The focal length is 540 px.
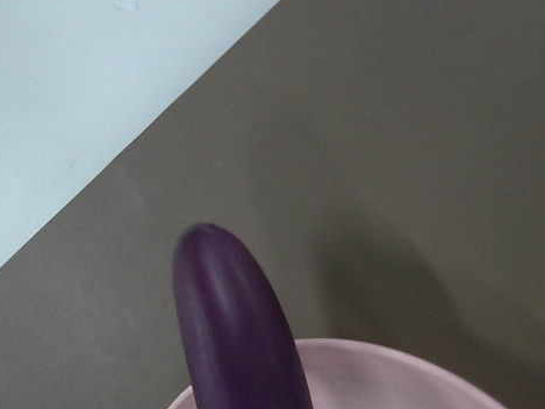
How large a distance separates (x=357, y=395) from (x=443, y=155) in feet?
0.379

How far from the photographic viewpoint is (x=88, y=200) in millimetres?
318

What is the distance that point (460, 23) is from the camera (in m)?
0.265

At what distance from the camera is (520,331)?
232 millimetres

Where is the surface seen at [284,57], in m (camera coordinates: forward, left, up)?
(0.293, -0.006, 0.078)

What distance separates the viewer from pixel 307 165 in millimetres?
277

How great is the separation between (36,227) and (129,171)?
0.263 ft

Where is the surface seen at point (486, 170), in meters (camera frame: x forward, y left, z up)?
(0.249, -0.095, 0.015)

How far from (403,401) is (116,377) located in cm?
15.5

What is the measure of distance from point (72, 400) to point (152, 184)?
0.132 meters

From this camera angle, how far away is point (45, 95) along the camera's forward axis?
0.360 m

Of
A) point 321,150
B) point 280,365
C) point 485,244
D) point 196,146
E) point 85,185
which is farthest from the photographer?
point 85,185

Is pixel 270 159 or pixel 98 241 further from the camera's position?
pixel 98 241

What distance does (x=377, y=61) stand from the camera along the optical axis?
0.903 ft

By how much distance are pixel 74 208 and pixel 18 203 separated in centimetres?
5.6

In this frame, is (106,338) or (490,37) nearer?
(490,37)

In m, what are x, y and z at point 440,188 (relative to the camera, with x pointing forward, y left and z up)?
(0.254, -0.077, 0.007)

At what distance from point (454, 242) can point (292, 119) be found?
101mm

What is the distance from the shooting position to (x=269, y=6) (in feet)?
1.021

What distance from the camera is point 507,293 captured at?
23.7 cm

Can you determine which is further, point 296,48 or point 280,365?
point 296,48

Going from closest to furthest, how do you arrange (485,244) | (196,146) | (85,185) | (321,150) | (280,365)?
(280,365)
(485,244)
(321,150)
(196,146)
(85,185)

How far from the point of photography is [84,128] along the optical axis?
0.342m
